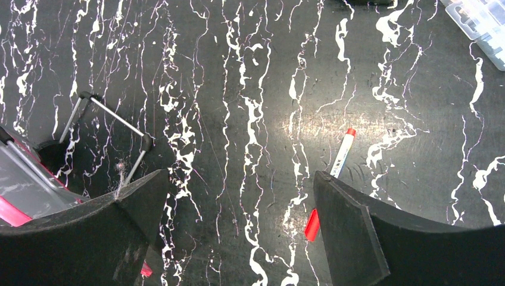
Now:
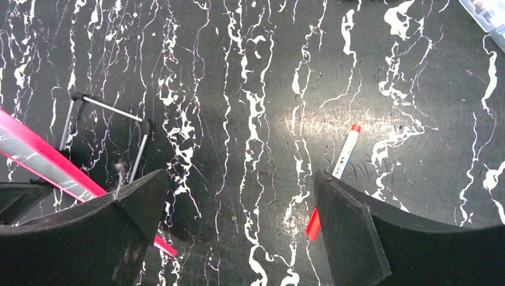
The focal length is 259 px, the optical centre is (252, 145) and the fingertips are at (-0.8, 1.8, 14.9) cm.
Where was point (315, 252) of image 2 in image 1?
[314, 253]
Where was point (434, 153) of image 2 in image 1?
[426, 155]
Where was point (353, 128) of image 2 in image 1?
[348, 132]
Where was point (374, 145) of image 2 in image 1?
[368, 148]
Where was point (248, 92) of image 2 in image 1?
[247, 98]
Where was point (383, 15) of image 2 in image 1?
[375, 23]
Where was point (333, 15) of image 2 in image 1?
[327, 23]
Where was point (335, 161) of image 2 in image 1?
[332, 164]
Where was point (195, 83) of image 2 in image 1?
[195, 90]
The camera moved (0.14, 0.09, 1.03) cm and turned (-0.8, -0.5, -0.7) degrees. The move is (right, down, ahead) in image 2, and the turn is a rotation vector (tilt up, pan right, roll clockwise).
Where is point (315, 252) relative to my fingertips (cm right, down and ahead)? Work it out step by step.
In image 1: (314, 253)
Lens distortion: small
Corrected for the turn = (314, 253) rotated by (0.8, 0.5, 0.7) degrees = (315, 250)
Disparity in y = 250 - 252 = -2 px, too small to triangulate
Depth ≈ 30.6 cm
Right of the camera ≈ 7.5 cm
Down from the camera ≈ 12.8 cm
From the fingertips = (right, down, depth) - fingertips = (7.5, 12.8, 30.6) - (-0.8, 1.8, 14.9) = (8.3, 11.0, 15.7) cm
Would closing now pinch that exact spot? no
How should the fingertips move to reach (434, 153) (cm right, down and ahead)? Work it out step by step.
In image 1: (426, 155)
Lens distortion: small
Corrected for the turn = (426, 155) rotated by (0.8, 0.5, 0.7) degrees = (429, 154)
Disparity in x = 429 - 434 = -5 px, too small to triangulate
Depth ≈ 27.3 cm
Right of the camera ≈ 19.4 cm
Down from the camera ≈ 0.8 cm
From the fingertips = (right, down, depth) - fingertips = (19.4, 0.8, 27.3) - (-0.8, 1.8, 14.9) = (20.2, -1.0, 12.4) cm
Would closing now pinch that exact spot? no
